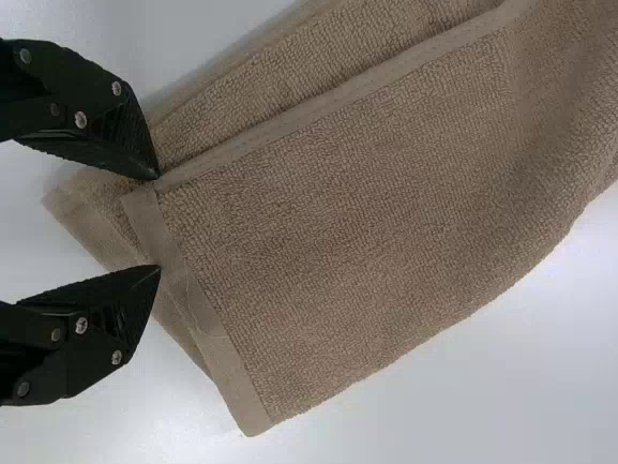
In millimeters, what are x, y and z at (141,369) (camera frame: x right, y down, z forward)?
(-89, 74, 226)

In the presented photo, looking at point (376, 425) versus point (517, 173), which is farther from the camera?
point (376, 425)

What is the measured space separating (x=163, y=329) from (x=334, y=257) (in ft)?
0.320

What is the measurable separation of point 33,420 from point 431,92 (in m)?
0.267

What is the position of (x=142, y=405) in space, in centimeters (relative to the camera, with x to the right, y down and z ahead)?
(-9.1, 9.6, 23.3)

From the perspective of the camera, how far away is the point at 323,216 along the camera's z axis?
0.693 ft

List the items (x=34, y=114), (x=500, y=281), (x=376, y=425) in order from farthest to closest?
(x=376, y=425), (x=500, y=281), (x=34, y=114)

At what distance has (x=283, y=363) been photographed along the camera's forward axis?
219 mm

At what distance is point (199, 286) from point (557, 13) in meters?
0.224

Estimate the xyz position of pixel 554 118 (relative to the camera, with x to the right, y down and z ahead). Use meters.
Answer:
(0.127, -0.059, 0.217)

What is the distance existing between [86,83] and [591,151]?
0.229 meters

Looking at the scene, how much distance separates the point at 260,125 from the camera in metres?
0.195

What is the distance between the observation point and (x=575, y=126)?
8.39 inches

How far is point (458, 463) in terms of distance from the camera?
296 mm

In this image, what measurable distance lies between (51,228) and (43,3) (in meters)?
0.096

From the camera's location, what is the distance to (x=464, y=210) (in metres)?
0.228

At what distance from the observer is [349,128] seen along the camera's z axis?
203 mm

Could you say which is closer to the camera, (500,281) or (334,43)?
(334,43)

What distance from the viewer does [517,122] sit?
0.221m

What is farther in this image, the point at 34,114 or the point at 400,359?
the point at 400,359

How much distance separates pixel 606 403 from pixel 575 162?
202mm

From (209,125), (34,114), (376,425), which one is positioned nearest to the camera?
(34,114)

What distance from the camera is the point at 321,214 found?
21.1cm
